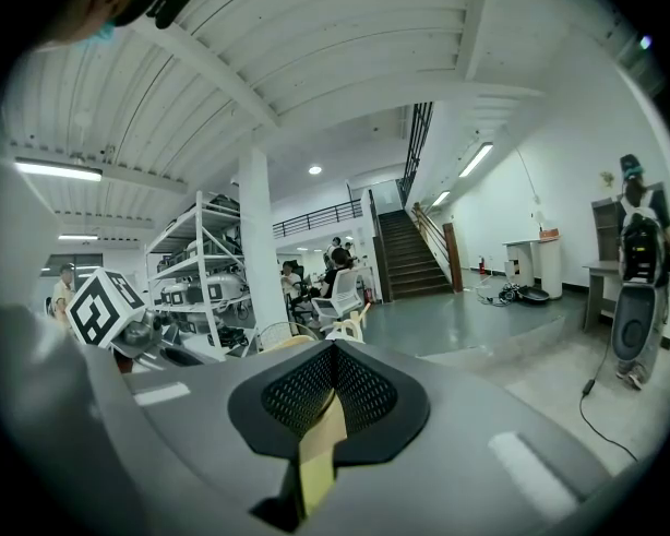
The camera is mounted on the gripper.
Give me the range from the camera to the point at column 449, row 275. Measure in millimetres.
Approximately 3028 mm.
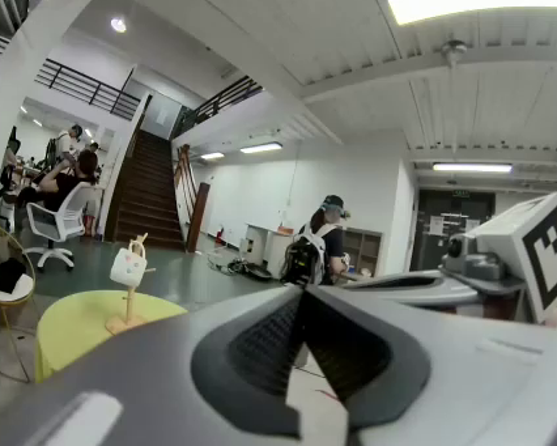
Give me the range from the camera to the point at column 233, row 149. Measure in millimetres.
Approximately 5217 mm.
